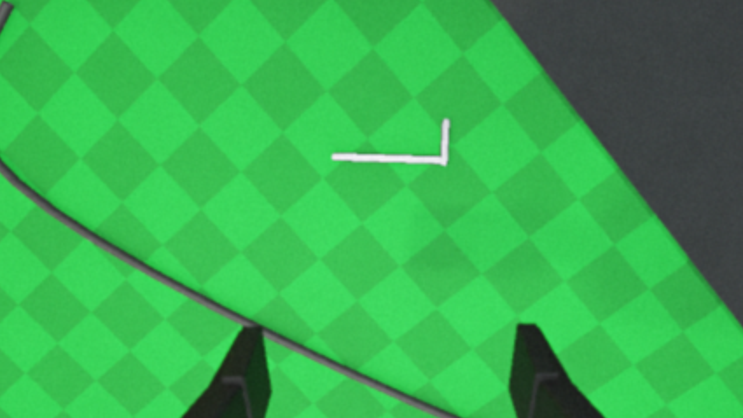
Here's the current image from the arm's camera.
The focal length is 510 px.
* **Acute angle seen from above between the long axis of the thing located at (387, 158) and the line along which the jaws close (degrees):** 2 deg
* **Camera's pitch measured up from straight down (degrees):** 11 deg
